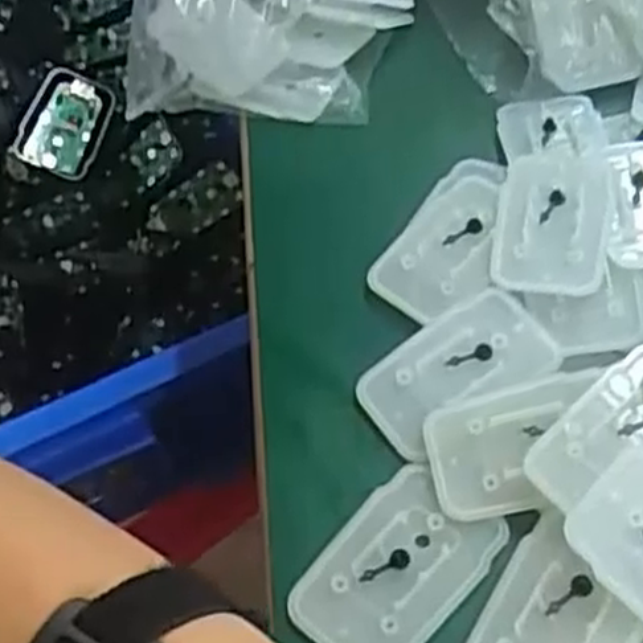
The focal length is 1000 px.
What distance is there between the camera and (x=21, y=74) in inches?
25.99

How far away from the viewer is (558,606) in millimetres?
303

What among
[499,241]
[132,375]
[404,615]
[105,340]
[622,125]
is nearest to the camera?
[404,615]

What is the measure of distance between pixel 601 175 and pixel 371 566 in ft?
0.583

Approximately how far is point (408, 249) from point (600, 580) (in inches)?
5.92

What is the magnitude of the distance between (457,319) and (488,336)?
14mm

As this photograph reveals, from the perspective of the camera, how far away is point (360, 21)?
46.3 centimetres

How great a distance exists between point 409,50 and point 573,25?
7.9 centimetres

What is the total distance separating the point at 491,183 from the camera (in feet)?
1.313

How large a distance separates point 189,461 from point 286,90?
0.216 metres

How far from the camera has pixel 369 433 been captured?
0.360 meters

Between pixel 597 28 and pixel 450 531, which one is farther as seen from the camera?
pixel 597 28

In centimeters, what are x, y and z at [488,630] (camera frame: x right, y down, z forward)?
(5.1, 9.4, 30.5)

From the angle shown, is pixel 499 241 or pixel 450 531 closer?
pixel 450 531

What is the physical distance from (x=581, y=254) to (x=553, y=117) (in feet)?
0.292

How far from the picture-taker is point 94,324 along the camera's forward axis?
594 mm

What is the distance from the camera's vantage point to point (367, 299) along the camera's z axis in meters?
0.395

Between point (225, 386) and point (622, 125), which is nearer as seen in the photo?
point (622, 125)

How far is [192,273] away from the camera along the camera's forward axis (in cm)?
57.4

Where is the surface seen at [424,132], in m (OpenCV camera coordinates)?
(0.045, -0.083, 0.436)

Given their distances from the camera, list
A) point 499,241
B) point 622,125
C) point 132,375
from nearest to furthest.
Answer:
1. point 499,241
2. point 622,125
3. point 132,375

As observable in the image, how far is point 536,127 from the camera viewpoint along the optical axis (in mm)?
429

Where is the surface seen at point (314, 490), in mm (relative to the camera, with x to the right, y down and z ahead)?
(-2, 57, 341)
